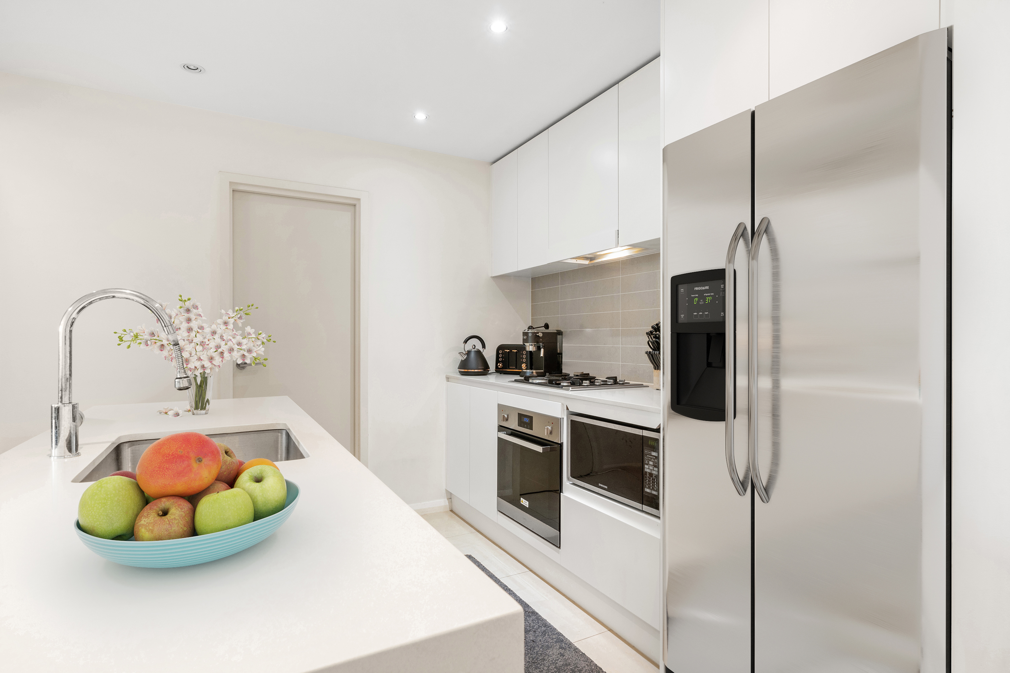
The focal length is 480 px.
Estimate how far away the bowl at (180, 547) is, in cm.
61.3
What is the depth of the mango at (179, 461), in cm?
63.0
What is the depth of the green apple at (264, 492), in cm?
64.5
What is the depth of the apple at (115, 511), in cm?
60.0
